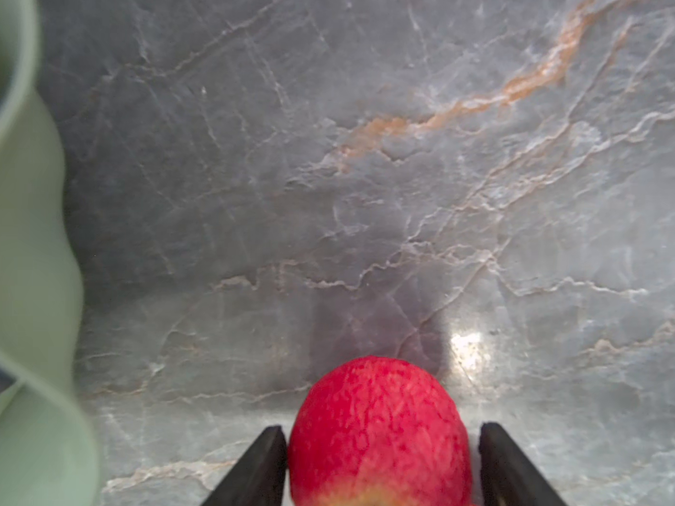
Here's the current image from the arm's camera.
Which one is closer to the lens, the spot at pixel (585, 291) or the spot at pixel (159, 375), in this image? The spot at pixel (585, 291).
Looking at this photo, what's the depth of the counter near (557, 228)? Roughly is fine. 10 cm.
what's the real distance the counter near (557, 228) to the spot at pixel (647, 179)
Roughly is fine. 3 cm.
